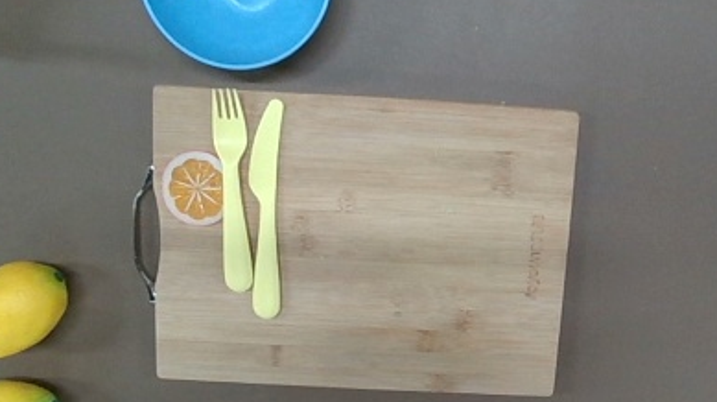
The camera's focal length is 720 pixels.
Q1. Is the orange at [190, 194]'s width under 0.06 m?
A1. yes

